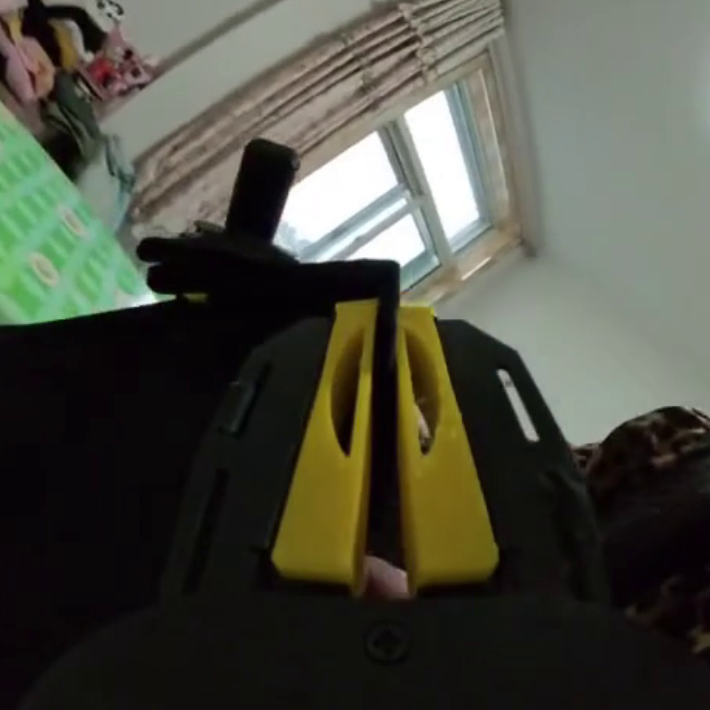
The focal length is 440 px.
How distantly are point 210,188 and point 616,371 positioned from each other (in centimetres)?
371.3

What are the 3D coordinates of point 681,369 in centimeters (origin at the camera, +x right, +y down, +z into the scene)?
(304.1, 20.5, 340.6)

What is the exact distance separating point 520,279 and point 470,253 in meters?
0.603

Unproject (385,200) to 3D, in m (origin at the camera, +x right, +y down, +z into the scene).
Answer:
(0.272, -1.384, 3.764)

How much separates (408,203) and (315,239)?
35.10 inches

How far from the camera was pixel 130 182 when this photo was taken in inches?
84.89

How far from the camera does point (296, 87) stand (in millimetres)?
2201

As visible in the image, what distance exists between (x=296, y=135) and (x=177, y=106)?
0.748m

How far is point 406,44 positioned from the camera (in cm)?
225.3

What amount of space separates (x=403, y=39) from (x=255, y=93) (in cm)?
98.5

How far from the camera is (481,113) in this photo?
3126 millimetres

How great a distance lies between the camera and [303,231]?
3644 millimetres

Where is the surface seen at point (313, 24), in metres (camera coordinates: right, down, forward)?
(-0.263, -1.972, 2.139)

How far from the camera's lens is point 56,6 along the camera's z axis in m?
1.226

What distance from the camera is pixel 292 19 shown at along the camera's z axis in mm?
2080

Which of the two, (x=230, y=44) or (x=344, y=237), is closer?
(x=230, y=44)

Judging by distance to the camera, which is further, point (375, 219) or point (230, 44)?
point (375, 219)

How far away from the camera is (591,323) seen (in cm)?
391.4

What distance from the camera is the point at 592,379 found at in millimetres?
3692

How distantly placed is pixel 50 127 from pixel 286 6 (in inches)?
58.82
